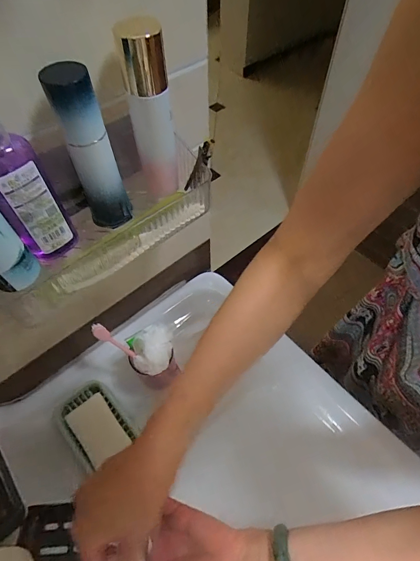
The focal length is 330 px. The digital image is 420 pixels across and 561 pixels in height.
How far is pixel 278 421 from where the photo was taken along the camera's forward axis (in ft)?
1.837

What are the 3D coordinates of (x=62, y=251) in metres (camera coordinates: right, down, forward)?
(-0.156, -0.031, 0.350)

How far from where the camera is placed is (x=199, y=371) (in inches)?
12.17

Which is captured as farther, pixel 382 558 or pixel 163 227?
pixel 163 227

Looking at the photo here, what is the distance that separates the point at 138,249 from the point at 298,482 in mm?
462

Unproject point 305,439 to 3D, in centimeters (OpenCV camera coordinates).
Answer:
(15.8, 26.4, 54.7)

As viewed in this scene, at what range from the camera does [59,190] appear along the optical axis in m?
0.345

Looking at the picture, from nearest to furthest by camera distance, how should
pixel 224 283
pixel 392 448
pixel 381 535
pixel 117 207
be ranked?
pixel 381 535 < pixel 117 207 < pixel 392 448 < pixel 224 283

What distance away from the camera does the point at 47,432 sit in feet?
1.599

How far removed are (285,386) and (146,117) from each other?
0.445 meters

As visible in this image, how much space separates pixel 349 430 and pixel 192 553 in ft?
1.059

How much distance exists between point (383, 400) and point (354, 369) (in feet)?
0.248

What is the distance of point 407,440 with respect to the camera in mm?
598

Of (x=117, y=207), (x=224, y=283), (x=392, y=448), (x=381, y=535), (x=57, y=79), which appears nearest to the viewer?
(x=57, y=79)

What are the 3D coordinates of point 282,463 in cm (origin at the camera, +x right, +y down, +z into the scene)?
(12.1, 30.4, 54.8)

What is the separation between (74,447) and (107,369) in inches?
4.82

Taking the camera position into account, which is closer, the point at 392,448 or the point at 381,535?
the point at 381,535

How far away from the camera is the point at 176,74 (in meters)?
0.356

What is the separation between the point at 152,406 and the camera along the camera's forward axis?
20.67 inches

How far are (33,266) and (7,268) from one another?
2.4 cm

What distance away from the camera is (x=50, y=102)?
25.8 cm

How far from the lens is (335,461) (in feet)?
1.730

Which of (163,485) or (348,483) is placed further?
(348,483)
